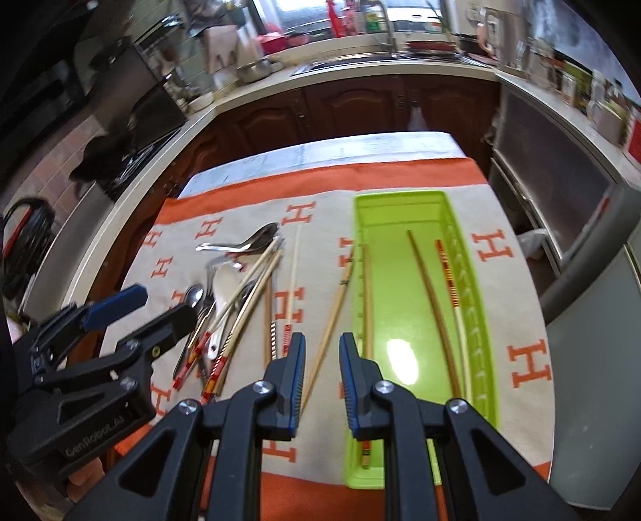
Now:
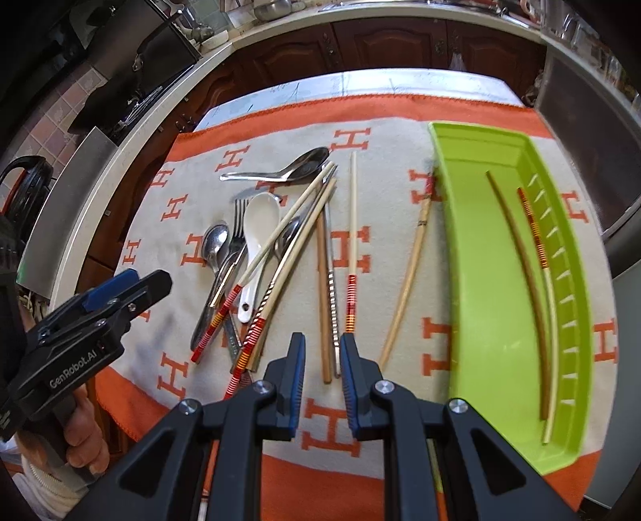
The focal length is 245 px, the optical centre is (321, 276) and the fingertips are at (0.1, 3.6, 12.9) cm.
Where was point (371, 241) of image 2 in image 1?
[304, 298]
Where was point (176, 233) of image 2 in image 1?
[163, 289]
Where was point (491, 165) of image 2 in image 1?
[413, 223]
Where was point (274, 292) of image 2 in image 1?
[233, 337]
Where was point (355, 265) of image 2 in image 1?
[291, 317]
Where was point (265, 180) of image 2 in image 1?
[231, 250]
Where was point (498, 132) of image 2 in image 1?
[417, 194]
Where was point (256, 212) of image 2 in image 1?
[222, 276]
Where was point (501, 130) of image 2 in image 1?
[422, 190]
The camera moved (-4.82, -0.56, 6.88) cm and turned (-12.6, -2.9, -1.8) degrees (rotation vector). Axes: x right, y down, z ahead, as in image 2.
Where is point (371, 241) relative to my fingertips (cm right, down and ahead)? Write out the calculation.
In image 1: (304, 298)
Lens distortion: small
With the camera's turn undone = (304, 298) rotated by (12.6, 2.9, 1.8) degrees = (317, 244)
Shift in x = 317 − 371 = -54 px
Pixels from centre = 317 − 321 = -4 px
Depth = (focal length × move right − pixels from centre × move ahead) / shift = (245 × (-4.82) − (-4) × 6.88) / (-54) = (-1180.9 − (-27.52)) / (-54) = -1153.38 / (-54) = 21.4 cm
Right of the camera = (x − centre x) × depth / focal length = (371 − 321) × 21.4 / 245 = 4.4 cm
Down from the camera = (y − centre y) × depth / focal length = (241 − 276) × 21.4 / 245 = -3.1 cm
Offset = (right, down, depth) − fingertips = (4.4, -3.1, 21.4) − (0.1, 3.6, 12.9) = (4.3, -6.7, 8.5) cm
Between the fingers? no
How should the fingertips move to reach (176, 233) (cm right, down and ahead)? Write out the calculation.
In image 1: (163, 289)
Lens distortion: too large to triangulate
Depth by eye ≈ 28.7 cm
Right of the camera ≈ -19.7 cm
Down from the camera ≈ -5.7 cm
Offset = (right, down, depth) − fingertips = (-19.7, -5.7, 28.7) − (0.1, 3.6, 12.9) = (-19.8, -9.3, 15.8) cm
Between the fingers? no
